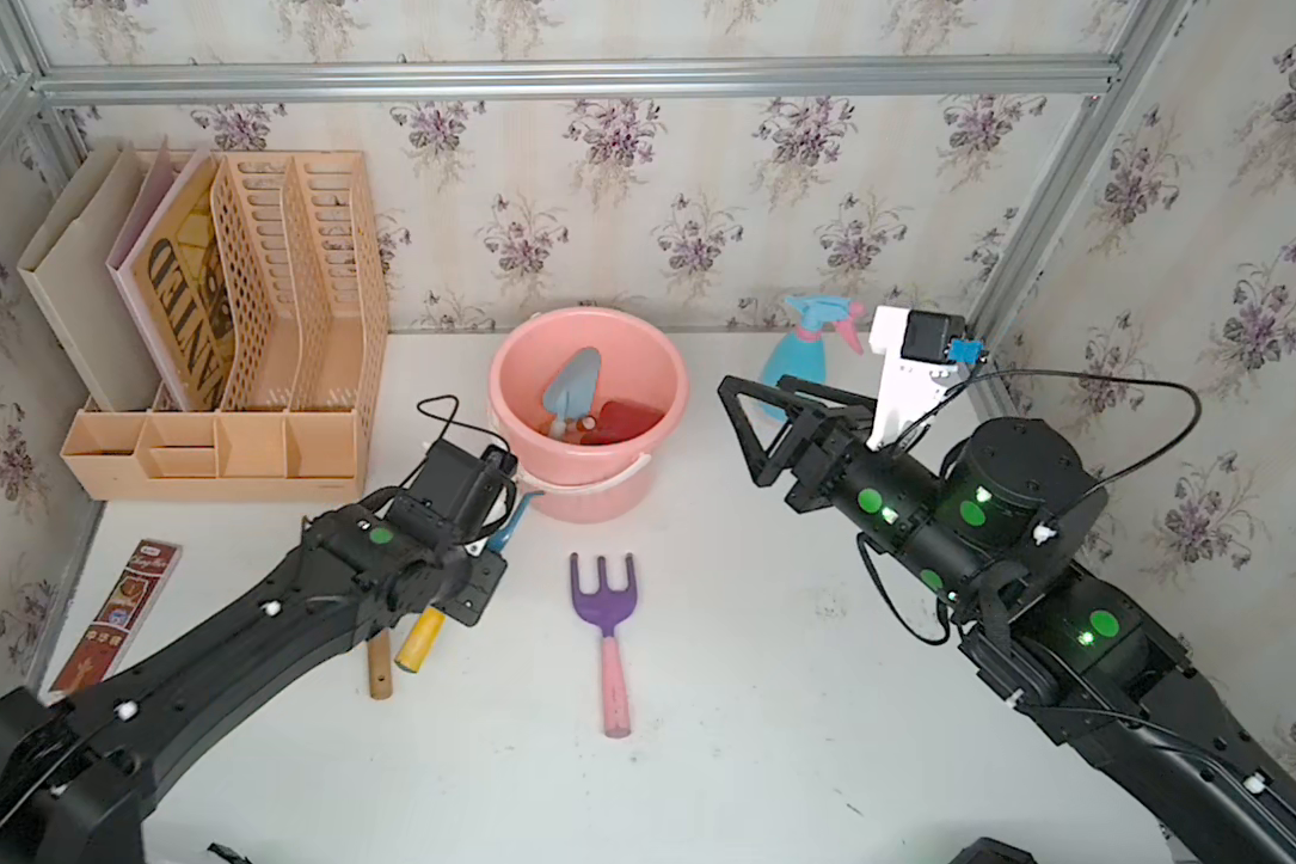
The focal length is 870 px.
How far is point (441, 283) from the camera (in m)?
1.211
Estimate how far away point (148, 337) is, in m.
0.930
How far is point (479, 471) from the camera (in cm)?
65.3
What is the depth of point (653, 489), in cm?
105.9
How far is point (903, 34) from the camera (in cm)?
96.5
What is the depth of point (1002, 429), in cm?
47.6
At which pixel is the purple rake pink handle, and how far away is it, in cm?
(608, 605), 95.4 cm
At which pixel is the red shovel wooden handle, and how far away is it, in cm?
(616, 421), 99.6 cm
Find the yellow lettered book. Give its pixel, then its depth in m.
(183, 281), 0.972 m
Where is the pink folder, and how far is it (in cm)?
(166, 183), 94.8 cm
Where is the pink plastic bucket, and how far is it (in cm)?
(585, 400), 104.5 cm
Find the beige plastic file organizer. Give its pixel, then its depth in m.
(301, 264), 1.080 m
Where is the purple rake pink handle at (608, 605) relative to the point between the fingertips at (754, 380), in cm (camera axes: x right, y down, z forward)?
-8.0, 23.3, 32.1
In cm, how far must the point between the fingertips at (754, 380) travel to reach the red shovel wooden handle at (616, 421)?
37.1
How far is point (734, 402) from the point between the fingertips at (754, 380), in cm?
4.7
